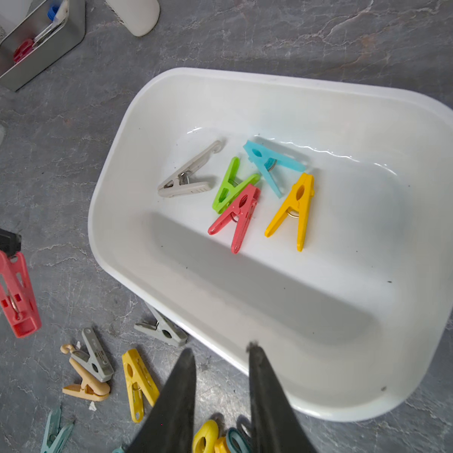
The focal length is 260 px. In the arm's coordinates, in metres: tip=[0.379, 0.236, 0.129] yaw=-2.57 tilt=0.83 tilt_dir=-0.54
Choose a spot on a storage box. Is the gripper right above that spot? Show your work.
Storage box: at (280, 314)
Going straight down, the gripper lands at: (282, 330)
Offset right in the image ≈ -0.002 m
Offset up in the image ≈ 0.011 m
Image right, in the arm's axes = (cos(yaw), sin(yaw)) = (cos(-2.57), sin(-2.57)) = (-0.841, -0.541)
Image up, in the arm's axes = (-sin(yaw), cos(yaw)) = (0.541, -0.841)
Move = offset right · image right + offset up · image up = -0.002 · (-0.841, -0.541) + 0.011 · (0.541, -0.841) = (0.008, -0.008) m
Target = tip + move = (0.379, 0.236) + (0.008, -0.008) = (0.387, 0.228) m
Distance to move = √(0.008² + (-0.008)²) = 0.011 m
Lined up (within 0.02 m)? 0.011 < 0.02, so yes
